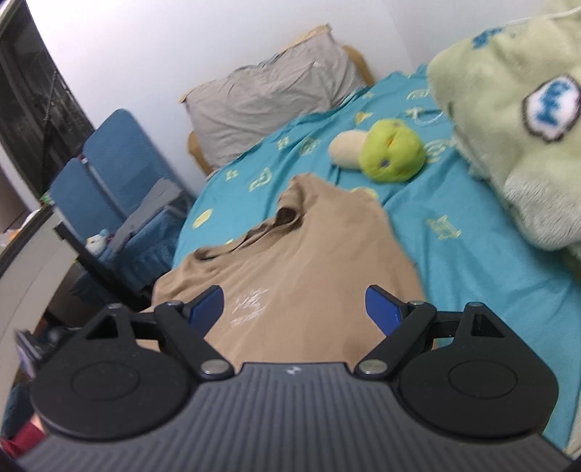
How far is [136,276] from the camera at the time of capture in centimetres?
104.9

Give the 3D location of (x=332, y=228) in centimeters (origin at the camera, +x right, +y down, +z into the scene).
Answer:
(5.3, 0.5, 38.5)

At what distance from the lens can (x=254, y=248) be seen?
18.03 inches

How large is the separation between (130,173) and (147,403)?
1.461 m

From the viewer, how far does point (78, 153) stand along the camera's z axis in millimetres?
1187

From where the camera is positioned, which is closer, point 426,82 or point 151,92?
point 426,82

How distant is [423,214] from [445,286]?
0.451ft

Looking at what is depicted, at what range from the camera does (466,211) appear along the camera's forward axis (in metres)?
0.331

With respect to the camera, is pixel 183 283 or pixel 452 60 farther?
pixel 183 283

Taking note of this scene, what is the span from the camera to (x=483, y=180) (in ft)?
1.118

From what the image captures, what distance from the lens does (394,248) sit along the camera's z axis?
0.327 meters

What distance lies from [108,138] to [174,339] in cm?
146.4

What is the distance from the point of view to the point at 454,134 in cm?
32.9

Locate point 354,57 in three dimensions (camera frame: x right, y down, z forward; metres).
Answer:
(0.243, -0.691, 0.935)

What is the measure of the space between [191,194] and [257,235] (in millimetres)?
1010

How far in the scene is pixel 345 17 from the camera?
936mm

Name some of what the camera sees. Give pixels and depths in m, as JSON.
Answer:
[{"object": "bed", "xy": [468, 232], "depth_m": 0.306}, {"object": "toy", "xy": [392, 149], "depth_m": 0.422}]

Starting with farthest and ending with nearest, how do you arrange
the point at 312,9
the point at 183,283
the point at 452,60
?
the point at 312,9
the point at 183,283
the point at 452,60
